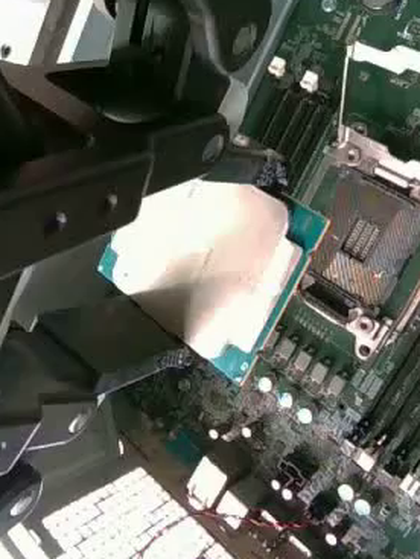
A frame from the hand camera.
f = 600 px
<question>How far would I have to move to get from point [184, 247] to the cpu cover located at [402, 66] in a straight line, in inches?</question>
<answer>5.7 inches</answer>
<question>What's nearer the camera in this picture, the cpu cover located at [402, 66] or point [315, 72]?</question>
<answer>the cpu cover located at [402, 66]</answer>
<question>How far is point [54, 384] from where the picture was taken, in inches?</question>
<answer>4.5 inches</answer>
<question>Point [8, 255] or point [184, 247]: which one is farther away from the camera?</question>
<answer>point [184, 247]</answer>
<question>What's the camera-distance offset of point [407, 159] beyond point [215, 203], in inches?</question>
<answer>5.6 inches</answer>
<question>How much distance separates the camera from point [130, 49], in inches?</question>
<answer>4.1 inches</answer>
